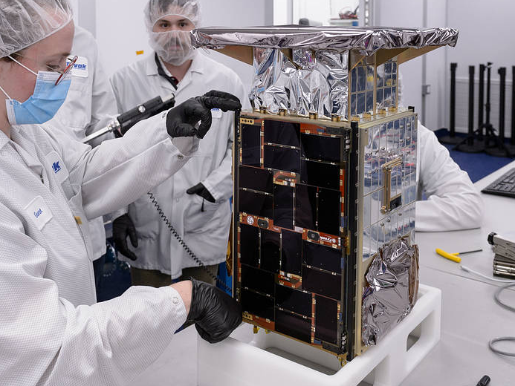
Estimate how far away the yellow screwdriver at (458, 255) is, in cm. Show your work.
Edge pixels: (435, 250), (482, 251)
True span across the line of sight ≈ 13.8 cm
Span in pixels = √((482 − 435)² + (251 − 250)²) = 47 px
Focal length ≈ 610 px
Depth = focal length × true span / span in pixels = 610 × 13.8 / 47 = 179.1 cm
